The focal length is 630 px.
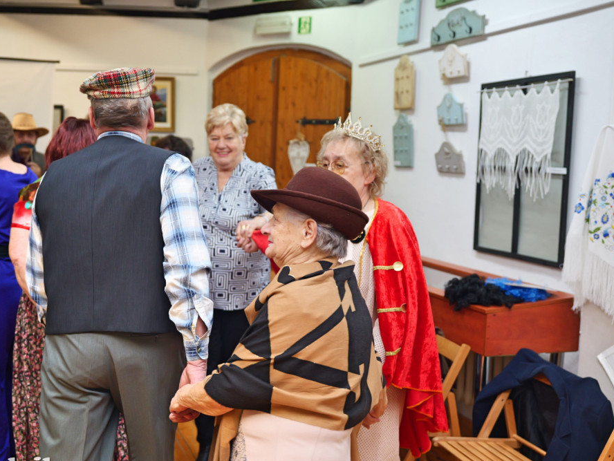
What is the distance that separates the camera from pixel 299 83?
6.86 meters

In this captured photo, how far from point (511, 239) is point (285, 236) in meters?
2.87

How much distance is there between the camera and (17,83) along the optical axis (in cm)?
753

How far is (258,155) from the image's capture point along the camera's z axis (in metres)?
7.23

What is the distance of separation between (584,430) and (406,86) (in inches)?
130

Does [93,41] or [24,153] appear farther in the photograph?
[93,41]

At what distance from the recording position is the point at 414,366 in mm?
2288

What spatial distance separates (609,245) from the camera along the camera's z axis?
286 cm

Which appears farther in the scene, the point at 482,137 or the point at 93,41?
the point at 93,41

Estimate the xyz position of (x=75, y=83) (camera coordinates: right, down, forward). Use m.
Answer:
(-2.84, -1.79, 7.63)

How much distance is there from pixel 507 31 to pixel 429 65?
2.93ft

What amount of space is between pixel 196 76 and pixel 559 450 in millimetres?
6301

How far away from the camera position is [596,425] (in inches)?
102

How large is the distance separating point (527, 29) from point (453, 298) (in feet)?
5.94

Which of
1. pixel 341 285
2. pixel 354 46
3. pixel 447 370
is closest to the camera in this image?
pixel 341 285

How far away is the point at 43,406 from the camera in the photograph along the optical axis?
1890mm

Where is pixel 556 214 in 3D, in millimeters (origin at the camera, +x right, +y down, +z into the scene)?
(1479, -95, 3783)

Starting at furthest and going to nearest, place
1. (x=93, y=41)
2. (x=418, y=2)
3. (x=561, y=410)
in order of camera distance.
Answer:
(x=93, y=41) → (x=418, y=2) → (x=561, y=410)

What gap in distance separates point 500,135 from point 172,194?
9.52ft

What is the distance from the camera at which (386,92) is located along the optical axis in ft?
18.4

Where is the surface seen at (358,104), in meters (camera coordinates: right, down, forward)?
(0.50, -1.23, 6.13)

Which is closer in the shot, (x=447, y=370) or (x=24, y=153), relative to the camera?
(x=447, y=370)

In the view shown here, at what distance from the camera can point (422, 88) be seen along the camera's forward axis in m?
5.10
